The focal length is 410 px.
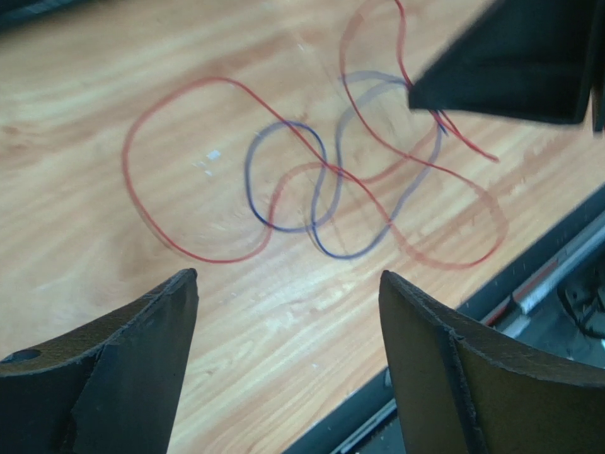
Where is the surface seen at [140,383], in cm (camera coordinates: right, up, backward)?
(-3.6, -3.5, -9.0)

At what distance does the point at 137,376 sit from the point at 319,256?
23.4cm

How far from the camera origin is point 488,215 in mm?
387

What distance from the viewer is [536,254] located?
41.0 cm

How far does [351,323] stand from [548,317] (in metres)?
0.217

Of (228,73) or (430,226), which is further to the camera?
(430,226)

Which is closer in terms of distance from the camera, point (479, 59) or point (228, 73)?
point (479, 59)

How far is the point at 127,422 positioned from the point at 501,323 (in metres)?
0.375

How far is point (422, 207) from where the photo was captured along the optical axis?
359mm

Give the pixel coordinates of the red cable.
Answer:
(128, 180)

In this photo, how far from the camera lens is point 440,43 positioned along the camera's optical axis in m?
0.383

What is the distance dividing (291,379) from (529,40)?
0.252 meters

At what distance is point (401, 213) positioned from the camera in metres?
0.350

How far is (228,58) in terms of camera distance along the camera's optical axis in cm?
30.3

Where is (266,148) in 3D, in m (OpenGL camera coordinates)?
(-0.027, 0.059, -0.308)

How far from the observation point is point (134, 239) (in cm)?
26.8

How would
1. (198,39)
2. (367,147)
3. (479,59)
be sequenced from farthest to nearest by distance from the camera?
(367,147)
(198,39)
(479,59)

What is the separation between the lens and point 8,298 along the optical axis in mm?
237
